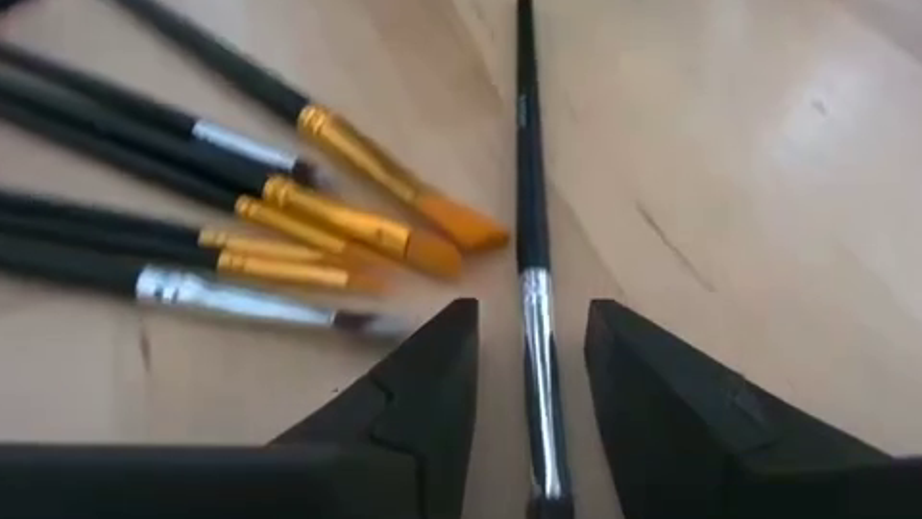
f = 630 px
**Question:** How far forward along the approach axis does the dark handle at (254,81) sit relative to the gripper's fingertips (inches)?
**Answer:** Around 2.6 in forward.

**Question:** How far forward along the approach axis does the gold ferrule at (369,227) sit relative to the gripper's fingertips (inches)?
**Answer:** Around 0.9 in forward.

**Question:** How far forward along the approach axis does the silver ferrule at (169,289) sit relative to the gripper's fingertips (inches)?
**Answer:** Around 0.5 in forward.

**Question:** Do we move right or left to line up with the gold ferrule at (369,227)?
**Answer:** For the gold ferrule at (369,227), it's left.

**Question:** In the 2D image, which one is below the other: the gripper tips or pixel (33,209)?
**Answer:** In the 2D image, the gripper tips are below pixel (33,209).

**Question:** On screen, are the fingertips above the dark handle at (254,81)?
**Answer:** No.

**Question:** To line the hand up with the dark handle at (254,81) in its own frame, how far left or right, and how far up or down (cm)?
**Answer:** Move 7.1 cm left and 3.3 cm up.

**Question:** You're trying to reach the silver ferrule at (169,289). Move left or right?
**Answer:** Left, as far as I can tell.

